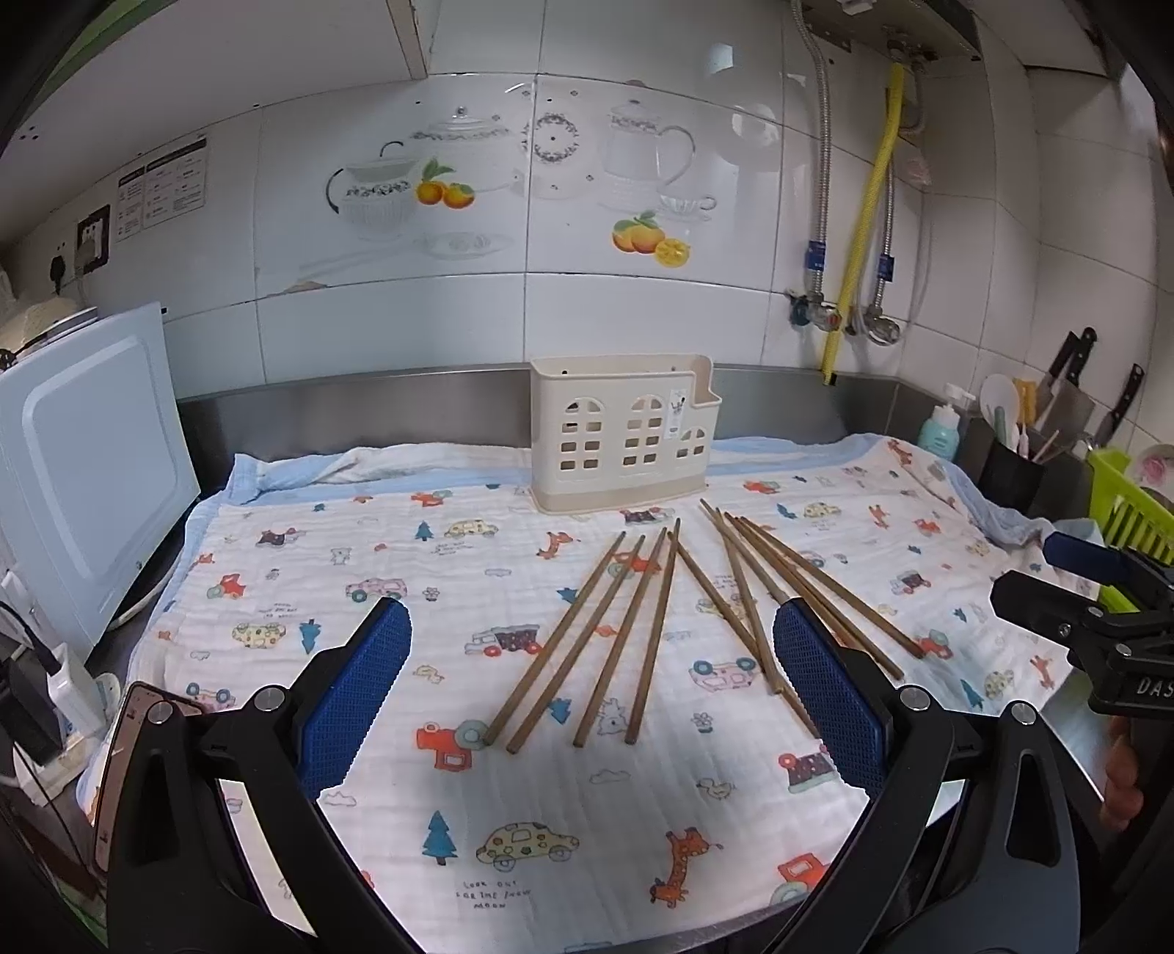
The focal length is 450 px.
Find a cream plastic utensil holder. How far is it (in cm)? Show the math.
Position in the image: (621, 428)
Opposite edges: (624, 356), (627, 507)
Size in pixels = sqrt((627 - 624)^2 + (507 - 356)^2) = 151 px
Actual size ≈ 15.5 cm
Depth = focal length * actual size / size in pixels = 450 * 15.5 / 151 = 46.2 cm
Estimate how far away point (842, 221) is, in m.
0.518
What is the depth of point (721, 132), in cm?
43.2
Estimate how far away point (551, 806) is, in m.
0.193
